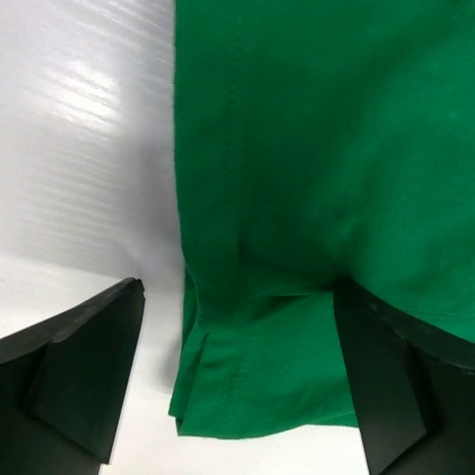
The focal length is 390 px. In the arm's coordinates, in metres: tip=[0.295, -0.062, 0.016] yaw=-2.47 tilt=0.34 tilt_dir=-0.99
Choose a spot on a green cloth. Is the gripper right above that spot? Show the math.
Green cloth: pixel (377, 142)
Spot straight below the gripper: (238, 285)
Error right in the image ≈ 0.042 m
Error up in the image ≈ 0.057 m
Image right, in the arm's axes = (cos(yaw), sin(yaw)) = (cos(-2.47), sin(-2.47)) = (-0.783, -0.622)
Image up, in the arm's axes = (-sin(yaw), cos(yaw)) = (0.622, -0.783)
Move = error right × image right + error up × image up = 0.042 × (-0.783, -0.622) + 0.057 × (0.622, -0.783) = (0.003, -0.071) m
New position = tip + move = (0.295, -0.062) + (0.003, -0.071) = (0.298, -0.133) m
Distance to move = √(0.003² + (-0.071)²) = 0.071 m
Lined up (within 0.02 m)? 0.071 ≥ 0.02, so no
